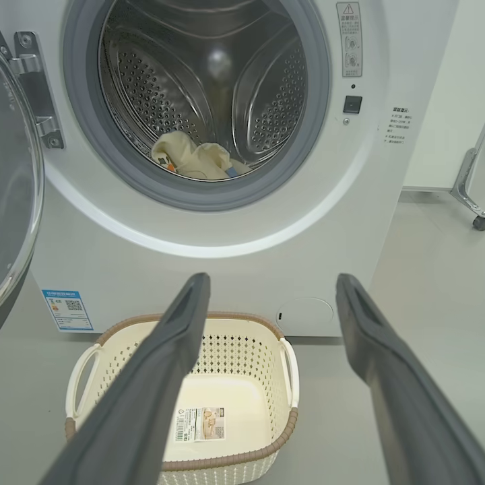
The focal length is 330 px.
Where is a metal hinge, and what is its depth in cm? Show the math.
Position in the image: (27, 62)
Opposite edges: (18, 31), (48, 147)
Span in pixels = sqrt((48 - 18)**2 + (147 - 31)**2) = 120 px
Actual span ~ 13.8 cm
Distance from the camera = focal length * actual span / span in pixels = 330 * 13.8 / 120 = 38.0 cm
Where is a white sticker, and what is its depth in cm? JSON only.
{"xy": [64, 300], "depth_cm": 58.8}
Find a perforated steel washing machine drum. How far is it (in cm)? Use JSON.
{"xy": [201, 59], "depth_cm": 65.2}
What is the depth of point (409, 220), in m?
1.19
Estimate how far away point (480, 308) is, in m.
0.82
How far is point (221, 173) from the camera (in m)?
0.61
